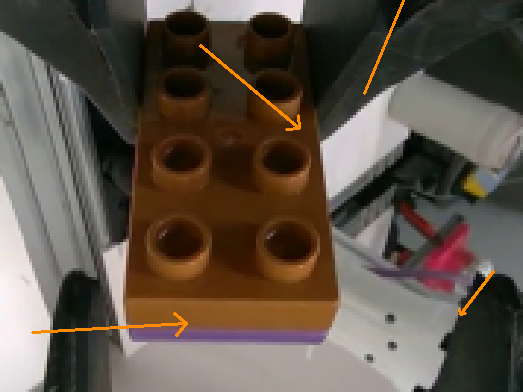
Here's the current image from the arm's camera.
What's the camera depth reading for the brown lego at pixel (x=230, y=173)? Approximately 10.6 centimetres
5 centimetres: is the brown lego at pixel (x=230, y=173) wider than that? Nope
